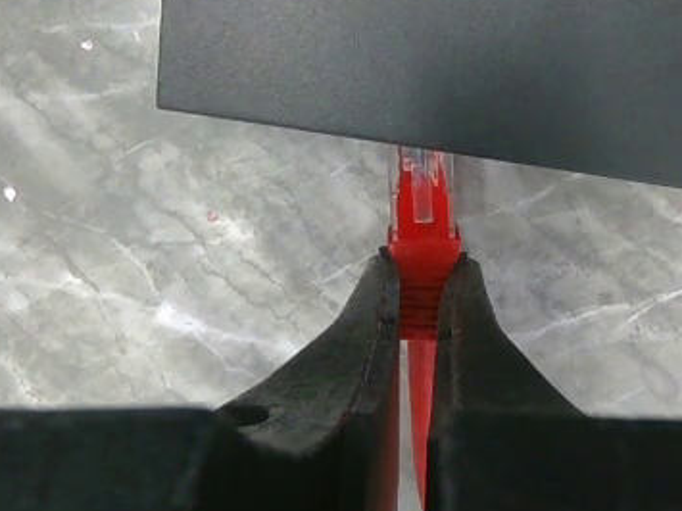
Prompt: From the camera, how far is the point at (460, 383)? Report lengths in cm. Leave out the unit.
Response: 9

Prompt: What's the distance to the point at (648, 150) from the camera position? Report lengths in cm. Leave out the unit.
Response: 12

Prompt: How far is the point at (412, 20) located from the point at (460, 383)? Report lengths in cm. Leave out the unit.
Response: 6

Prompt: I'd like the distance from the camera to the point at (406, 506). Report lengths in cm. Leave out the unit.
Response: 5

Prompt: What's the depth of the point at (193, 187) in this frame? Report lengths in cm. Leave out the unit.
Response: 16

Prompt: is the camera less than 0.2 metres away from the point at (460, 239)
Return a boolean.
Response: True

